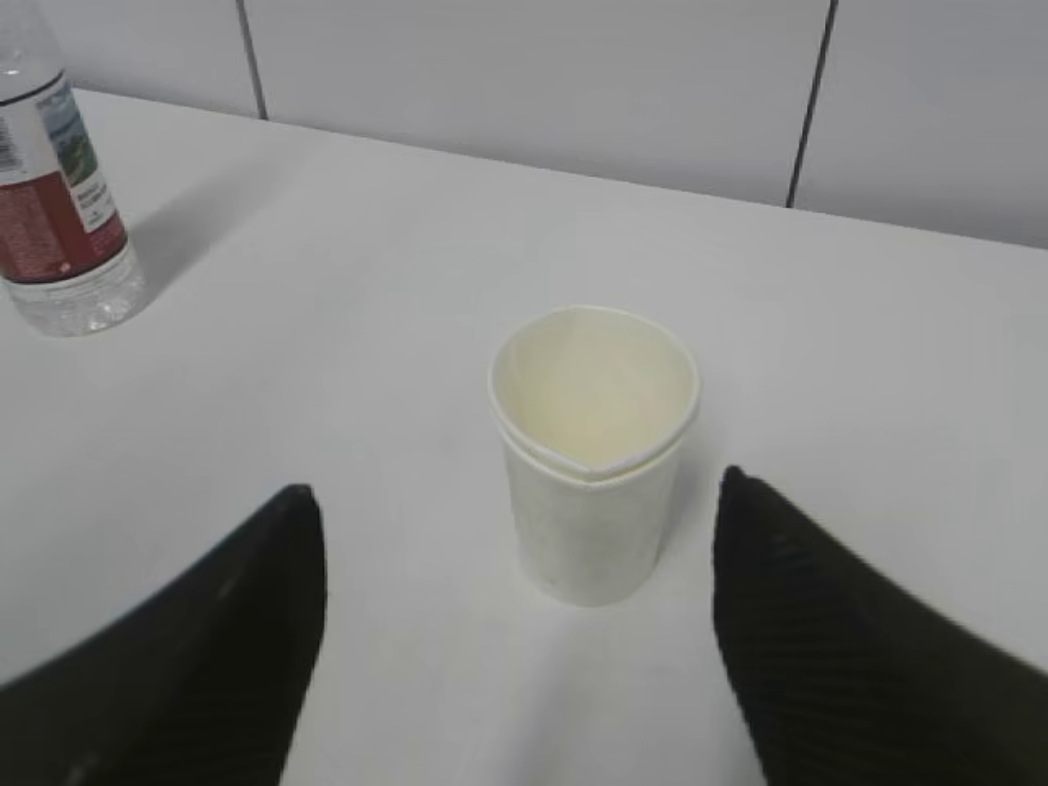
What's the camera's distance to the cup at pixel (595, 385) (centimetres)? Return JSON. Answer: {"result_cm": 30.2}
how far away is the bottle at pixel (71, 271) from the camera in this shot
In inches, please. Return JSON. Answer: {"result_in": 16.2}
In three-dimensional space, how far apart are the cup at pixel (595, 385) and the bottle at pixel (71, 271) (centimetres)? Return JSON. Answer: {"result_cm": 28.4}
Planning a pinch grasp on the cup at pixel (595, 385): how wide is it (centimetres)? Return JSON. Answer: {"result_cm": 6.1}
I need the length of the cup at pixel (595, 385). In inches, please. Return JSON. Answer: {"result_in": 4.2}
